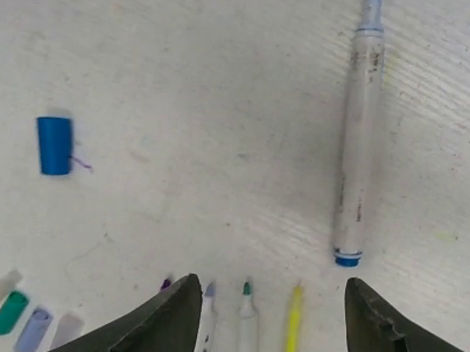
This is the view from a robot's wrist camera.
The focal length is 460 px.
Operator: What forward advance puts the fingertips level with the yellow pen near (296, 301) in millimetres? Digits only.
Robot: 54
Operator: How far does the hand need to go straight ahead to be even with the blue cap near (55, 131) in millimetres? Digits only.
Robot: 116
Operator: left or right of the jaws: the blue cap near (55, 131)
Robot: left
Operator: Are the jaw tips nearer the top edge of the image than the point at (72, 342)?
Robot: yes
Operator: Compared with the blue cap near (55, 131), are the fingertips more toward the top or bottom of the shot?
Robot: bottom
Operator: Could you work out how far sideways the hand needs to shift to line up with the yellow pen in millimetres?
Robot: 9 to the right
